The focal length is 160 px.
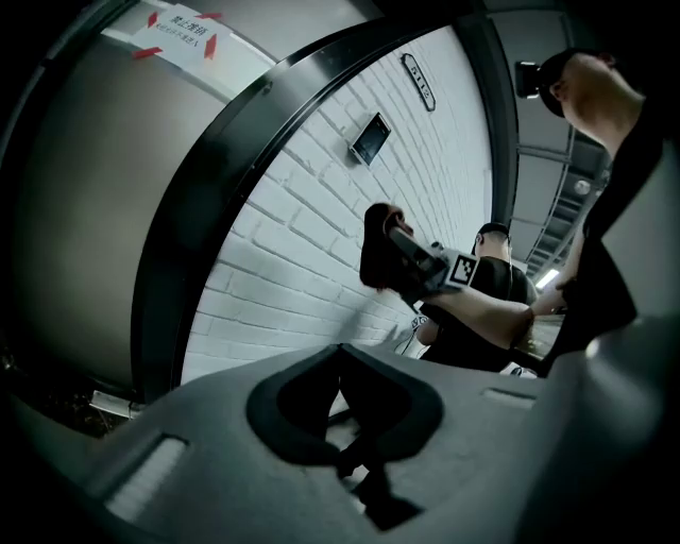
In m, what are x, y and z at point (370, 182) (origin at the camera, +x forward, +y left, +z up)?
(0.421, -0.083, 0.252)

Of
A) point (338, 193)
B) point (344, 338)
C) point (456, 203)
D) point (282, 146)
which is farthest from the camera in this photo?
point (456, 203)

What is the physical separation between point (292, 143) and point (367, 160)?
0.184 meters

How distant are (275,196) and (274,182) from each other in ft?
0.091

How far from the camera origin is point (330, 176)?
348 mm

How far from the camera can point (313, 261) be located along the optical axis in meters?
0.407

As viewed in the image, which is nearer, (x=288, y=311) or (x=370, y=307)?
(x=288, y=311)

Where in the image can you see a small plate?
(417,82)

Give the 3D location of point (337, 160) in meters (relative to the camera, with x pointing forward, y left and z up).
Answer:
(0.341, 0.009, 0.262)

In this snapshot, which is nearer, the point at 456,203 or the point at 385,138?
the point at 385,138

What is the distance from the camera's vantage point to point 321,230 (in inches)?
15.23

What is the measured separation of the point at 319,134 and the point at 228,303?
42.3 cm

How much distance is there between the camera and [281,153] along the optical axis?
0.266 meters

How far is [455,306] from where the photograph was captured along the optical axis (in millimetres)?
294

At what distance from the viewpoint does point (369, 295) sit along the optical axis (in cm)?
60.8

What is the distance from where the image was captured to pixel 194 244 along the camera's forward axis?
8.23 inches

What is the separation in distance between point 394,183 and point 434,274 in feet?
1.198

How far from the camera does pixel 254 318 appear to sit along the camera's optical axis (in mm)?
358
